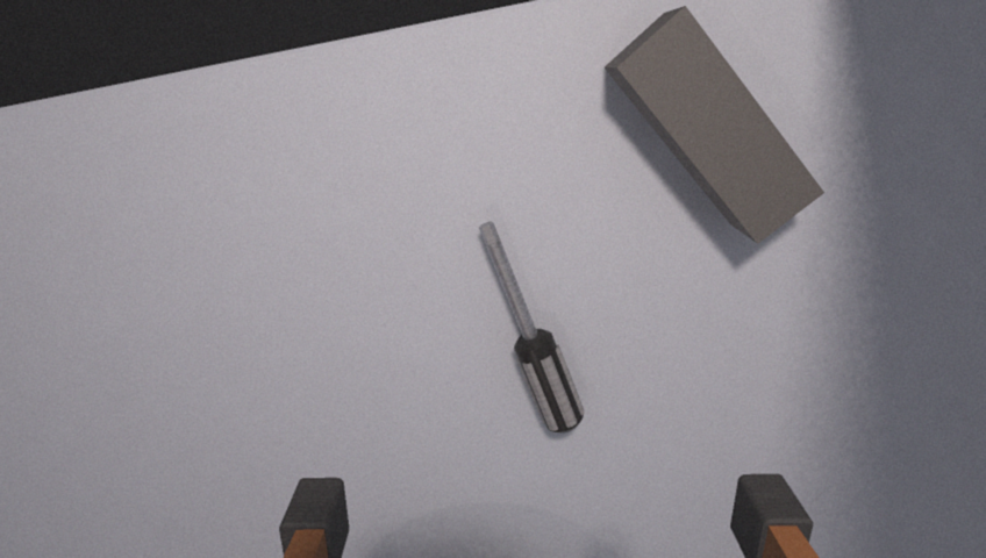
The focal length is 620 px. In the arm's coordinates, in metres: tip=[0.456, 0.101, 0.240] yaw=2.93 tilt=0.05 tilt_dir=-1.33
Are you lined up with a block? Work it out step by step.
Block: pixel (713, 124)
Going straight down, the gripper lands at: (519, 247)
Error right in the image ≈ 0.082 m
Error up in the image ≈ 0.066 m
Image right, in the arm's axes = (cos(yaw), sin(yaw)) = (cos(2.93), sin(2.93)) = (-0.978, 0.210)
Image up, in the arm's axes = (-sin(yaw), cos(yaw)) = (-0.210, -0.978)
Move = error right × image right + error up × image up = 0.082 × (-0.978, 0.210) + 0.066 × (-0.210, -0.978) = (-0.094, -0.047) m
Goal = tip + move = (0.456, 0.101) + (-0.094, -0.047) = (0.362, 0.054) m
Length of the move = √((-0.094)² + (-0.047)²) = 0.105 m
Lined up (within 0.02 m)? 0.105 ≥ 0.02, so no
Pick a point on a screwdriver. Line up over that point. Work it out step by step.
Screwdriver: pixel (536, 350)
Going straight down, the gripper lands at: (519, 247)
Error right in the image ≈ 0.007 m
Error up in the image ≈ -0.049 m
Image right, in the arm's axes = (cos(yaw), sin(yaw)) = (cos(2.93), sin(2.93)) = (-0.978, 0.210)
Image up, in the arm's axes = (-sin(yaw), cos(yaw)) = (-0.210, -0.978)
Move = error right × image right + error up × image up = 0.007 × (-0.978, 0.210) + (-0.049) × (-0.210, -0.978) = (0.003, 0.049) m
Goal = tip + move = (0.456, 0.101) + (0.003, 0.049) = (0.459, 0.150) m
Length of the move = √(0.003² + 0.049²) = 0.049 m
Lined up before the move (within 0.02 m)? 0.049 ≥ 0.02, so no
